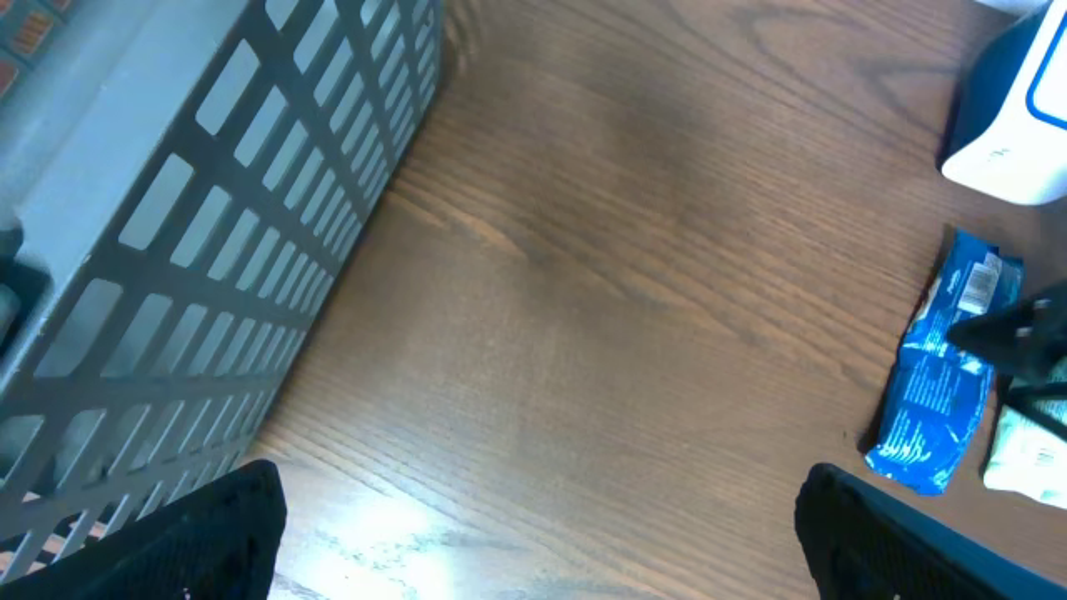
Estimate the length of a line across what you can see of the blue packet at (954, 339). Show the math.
Actual size ~ 18.7 cm
Edges: (906, 484), (986, 243)
Size in pixels = sqrt((986 - 906)**2 + (484 - 243)**2) = 254 px
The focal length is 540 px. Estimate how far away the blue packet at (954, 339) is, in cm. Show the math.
Depth = focal length * actual size / size in pixels = 540 * 18.7 / 254 = 39.8 cm
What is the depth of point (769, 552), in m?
0.367
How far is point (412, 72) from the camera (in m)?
0.311
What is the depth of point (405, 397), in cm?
35.9
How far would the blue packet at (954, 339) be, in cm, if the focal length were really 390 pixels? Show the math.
Depth = focal length * actual size / size in pixels = 390 * 18.7 / 254 = 28.7 cm
